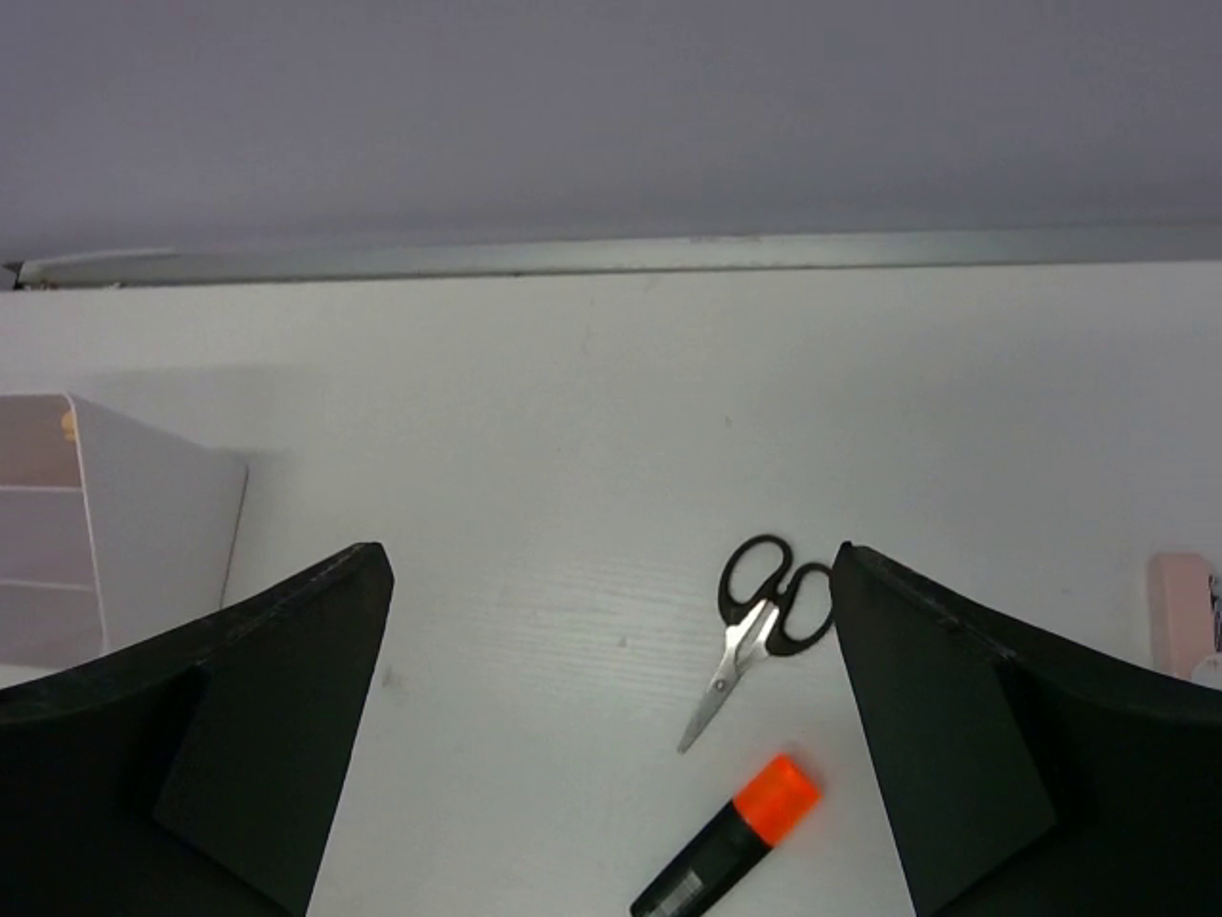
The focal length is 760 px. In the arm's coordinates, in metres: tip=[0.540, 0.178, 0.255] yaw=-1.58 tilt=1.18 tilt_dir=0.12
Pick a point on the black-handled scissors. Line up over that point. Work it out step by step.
Black-handled scissors: pixel (757, 635)
Spot straight below the gripper: (757, 639)
Offset right in the picture ~ 0.000 m
Offset up in the picture ~ 0.002 m
Picture right, in the arm's axes = (cos(yaw), sin(yaw)) = (cos(-1.58), sin(-1.58)) = (-0.009, -1.000)
Picture up, in the arm's axes = (-sin(yaw), cos(yaw)) = (1.000, -0.009)
Move = offset right * picture right + offset up * picture up = 0.000 * (-0.009, -1.000) + 0.002 * (1.000, -0.009) = (0.002, 0.000) m
Goal = tip + move = (0.540, 0.178) + (0.002, 0.000) = (0.542, 0.178) m
Length of the move = sqrt(0.002**2 + 0.000**2) = 0.002 m
Lined up to begin with (within 0.02 m)? 0.002 < 0.02, so yes
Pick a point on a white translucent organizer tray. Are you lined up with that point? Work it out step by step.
White translucent organizer tray: pixel (117, 507)
Spot straight below the gripper: (757, 639)
Offset right in the picture ~ -0.330 m
Offset up in the picture ~ 0.069 m
Picture right, in the arm's axes = (cos(yaw), sin(yaw)) = (cos(-1.58), sin(-1.58)) = (-0.009, -1.000)
Picture up, in the arm's axes = (-sin(yaw), cos(yaw)) = (1.000, -0.009)
Move = offset right * picture right + offset up * picture up = -0.330 * (-0.009, -1.000) + 0.069 * (1.000, -0.009) = (0.072, 0.329) m
Goal = tip + move = (0.540, 0.178) + (0.072, 0.329) = (0.612, 0.507) m
Length of the move = sqrt(0.072**2 + 0.329**2) = 0.337 m
Lined up (within 0.02 m)? 0.337 >= 0.02, so no
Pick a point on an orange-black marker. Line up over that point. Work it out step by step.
Orange-black marker: pixel (757, 820)
Spot straight below the gripper: (757, 639)
Offset right in the picture ~ -0.003 m
Offset up in the picture ~ -0.081 m
Picture right, in the arm's axes = (cos(yaw), sin(yaw)) = (cos(-1.58), sin(-1.58)) = (-0.009, -1.000)
Picture up, in the arm's axes = (-sin(yaw), cos(yaw)) = (1.000, -0.009)
Move = offset right * picture right + offset up * picture up = -0.003 * (-0.009, -1.000) + (-0.081) * (1.000, -0.009) = (-0.081, 0.004) m
Goal = tip + move = (0.540, 0.178) + (-0.081, 0.004) = (0.459, 0.182) m
Length of the move = sqrt((-0.081)**2 + 0.004**2) = 0.081 m
Lined up to begin with (within 0.02 m)? 0.081 >= 0.02, so no
